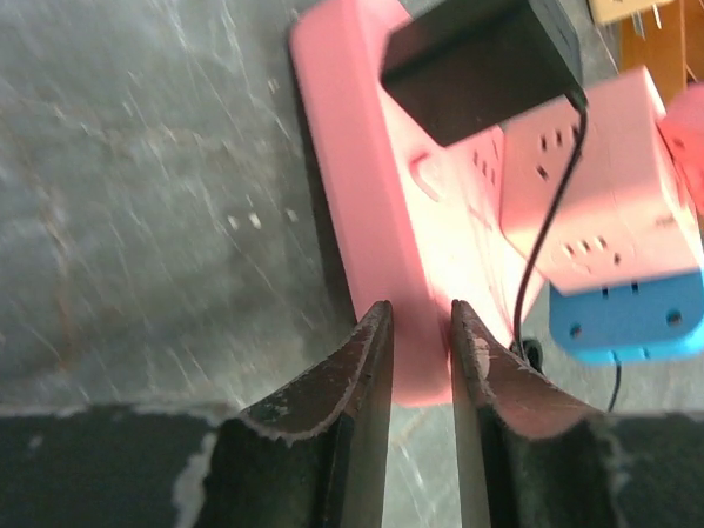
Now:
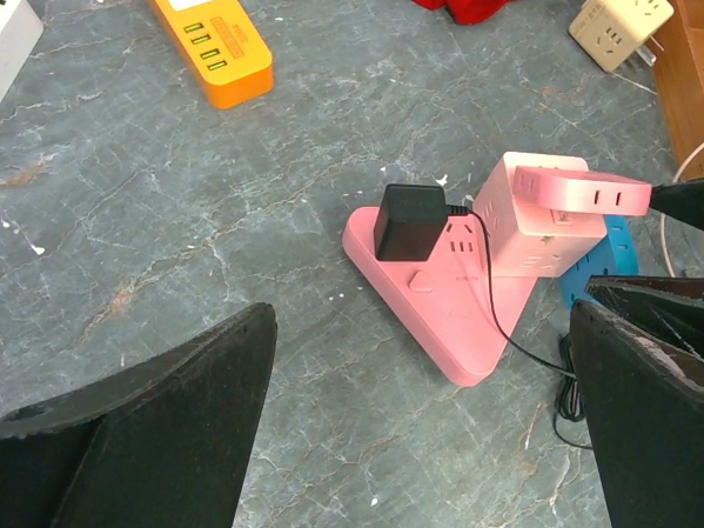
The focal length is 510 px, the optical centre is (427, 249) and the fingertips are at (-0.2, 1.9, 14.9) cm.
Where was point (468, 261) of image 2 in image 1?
[485, 194]
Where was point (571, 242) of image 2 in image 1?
[671, 250]
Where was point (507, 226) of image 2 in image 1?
[619, 171]
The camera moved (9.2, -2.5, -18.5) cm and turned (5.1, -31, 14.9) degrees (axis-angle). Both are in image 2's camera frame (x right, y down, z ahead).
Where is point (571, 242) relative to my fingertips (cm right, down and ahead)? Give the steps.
Match in image 1: (671, 250)
Lens distortion: small
Corrected for the turn = (671, 250) rotated by (-5.1, 31, -14.9) degrees = (1184, 157)
Shift in x = 1184 - 571 = 613 px
Pixels from centre = 1184 - 427 = 757 px
Depth = (focal length * move right - pixels from centre * move ahead) / shift = (510 * 9.2 - 757 * (-18.5)) / 613 = (4692 - (-14004.5)) / 613 = 18696.5 / 613 = 30.5 cm
Right of the camera = (x - centre x) * depth / focal length = (571 - 427) * 30.5 / 510 = 8.6 cm
Down from the camera = (y - centre y) * depth / focal length = (242 - 249) * 30.5 / 510 = -0.4 cm
From the fingertips = (right, down, depth) - fingertips = (8.6, -0.4, 30.5) - (-0.2, 1.9, 14.9) = (8.8, -2.3, 15.6) cm
Between the fingers? no
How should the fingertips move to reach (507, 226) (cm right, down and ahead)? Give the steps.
Match in image 1: (619, 171)
Lens distortion: small
Corrected for the turn = (619, 171) rotated by (-5.1, 31, -14.9) degrees = (1016, 77)
Shift in x = 1016 - 507 = 509 px
Pixels from centre = 1016 - 427 = 589 px
Depth = (focal length * move right - pixels from centre * move ahead) / shift = (510 * 9.2 - 589 * (-18.5)) / 509 = (4692 - (-10896.5)) / 509 = 15588.5 / 509 = 30.6 cm
Right of the camera = (x - centre x) * depth / focal length = (507 - 427) * 30.6 / 510 = 4.8 cm
Down from the camera = (y - centre y) * depth / focal length = (226 - 249) * 30.6 / 510 = -1.4 cm
From the fingertips = (right, down, depth) - fingertips = (4.8, -1.4, 30.6) - (-0.2, 1.9, 14.9) = (5.0, -3.3, 15.7) cm
Between the fingers? no
